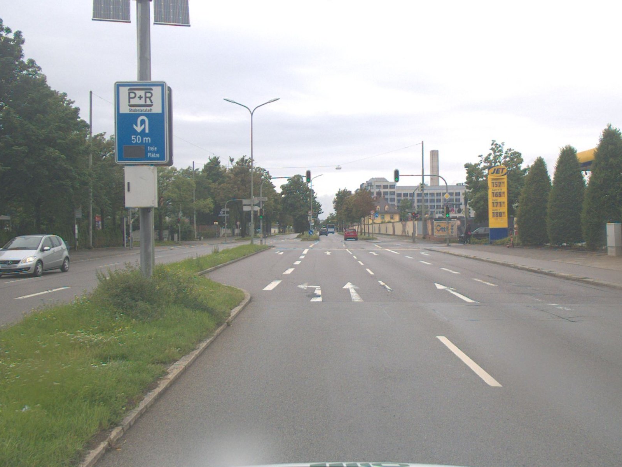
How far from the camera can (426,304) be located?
1302 centimetres

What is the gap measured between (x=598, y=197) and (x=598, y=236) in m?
1.79

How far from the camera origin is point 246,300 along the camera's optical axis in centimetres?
1311

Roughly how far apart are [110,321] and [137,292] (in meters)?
1.02

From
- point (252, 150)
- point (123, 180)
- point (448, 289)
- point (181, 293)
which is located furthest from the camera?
point (123, 180)

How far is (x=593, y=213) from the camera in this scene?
3013 centimetres

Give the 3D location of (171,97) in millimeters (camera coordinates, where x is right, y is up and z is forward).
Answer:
(-2648, 2460, 11998)

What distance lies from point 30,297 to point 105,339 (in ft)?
32.3

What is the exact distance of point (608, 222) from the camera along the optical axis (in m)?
29.5

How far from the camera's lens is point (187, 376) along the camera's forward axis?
6652mm

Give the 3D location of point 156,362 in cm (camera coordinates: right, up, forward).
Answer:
(-164, -131, 673)

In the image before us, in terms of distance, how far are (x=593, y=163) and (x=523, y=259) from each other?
21.6 feet

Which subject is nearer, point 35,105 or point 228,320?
point 228,320

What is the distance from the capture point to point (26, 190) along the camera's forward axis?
38.6m

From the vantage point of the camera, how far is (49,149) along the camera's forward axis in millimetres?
37168

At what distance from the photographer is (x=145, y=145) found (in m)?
12.0

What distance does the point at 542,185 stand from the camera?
3976cm

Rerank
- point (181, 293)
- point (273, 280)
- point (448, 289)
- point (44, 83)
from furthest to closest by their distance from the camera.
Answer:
point (44, 83)
point (273, 280)
point (448, 289)
point (181, 293)

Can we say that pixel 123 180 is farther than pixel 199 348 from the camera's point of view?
Yes

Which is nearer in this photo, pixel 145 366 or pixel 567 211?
pixel 145 366

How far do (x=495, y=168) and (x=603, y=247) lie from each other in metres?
20.0

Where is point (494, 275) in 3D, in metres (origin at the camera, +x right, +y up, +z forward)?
(6.26, -1.37, 21.26)

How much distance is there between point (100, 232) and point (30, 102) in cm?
1768
